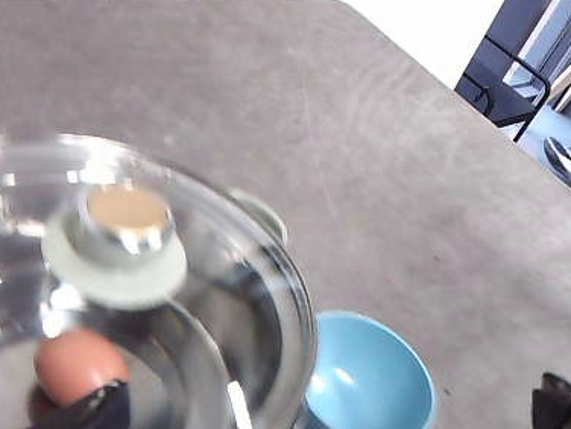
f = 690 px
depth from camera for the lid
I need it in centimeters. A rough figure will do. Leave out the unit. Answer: 42
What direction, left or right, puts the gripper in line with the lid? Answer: left
